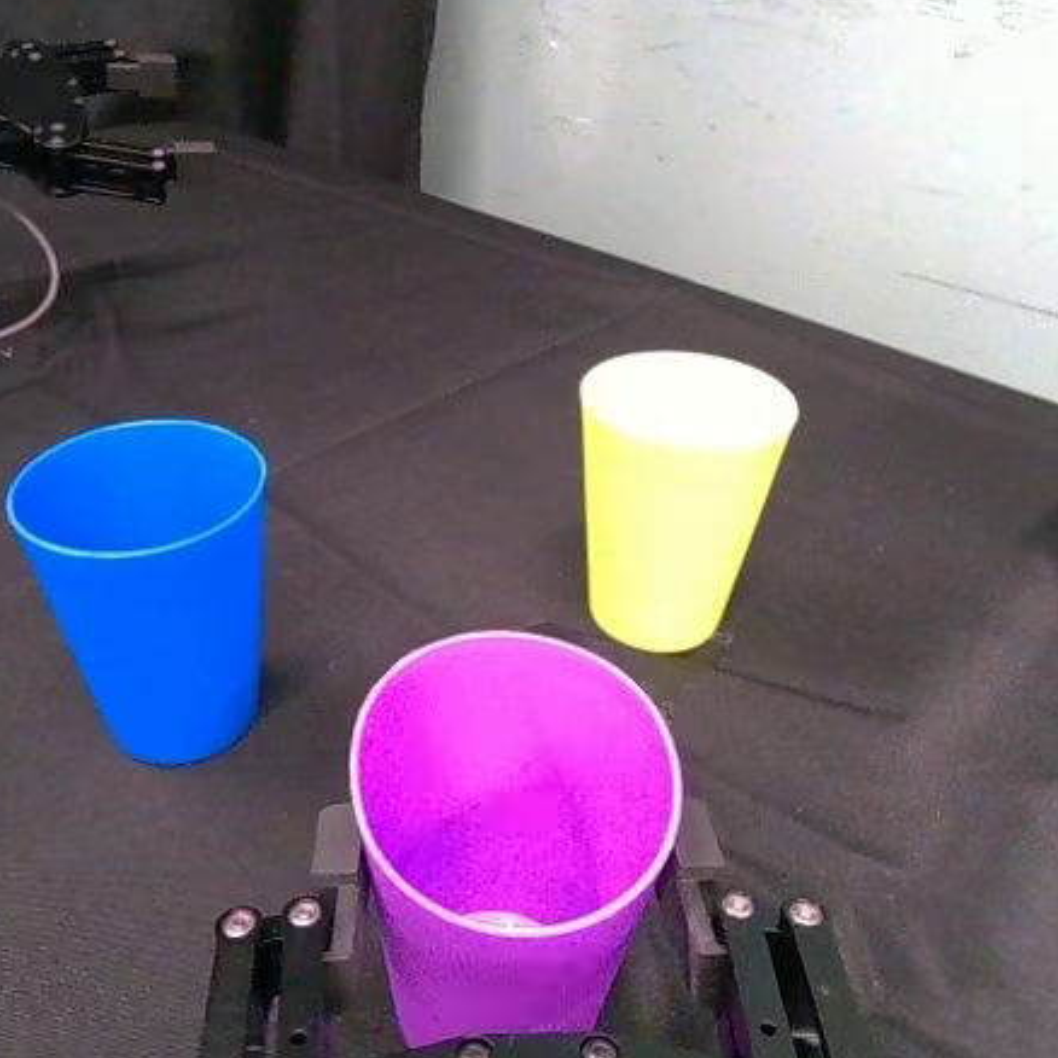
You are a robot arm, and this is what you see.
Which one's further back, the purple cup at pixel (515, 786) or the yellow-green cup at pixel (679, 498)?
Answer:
the yellow-green cup
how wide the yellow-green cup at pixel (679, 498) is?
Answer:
roughly 5.4 cm
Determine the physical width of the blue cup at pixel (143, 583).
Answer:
roughly 5.4 cm
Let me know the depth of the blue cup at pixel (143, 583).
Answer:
roughly 22.0 cm
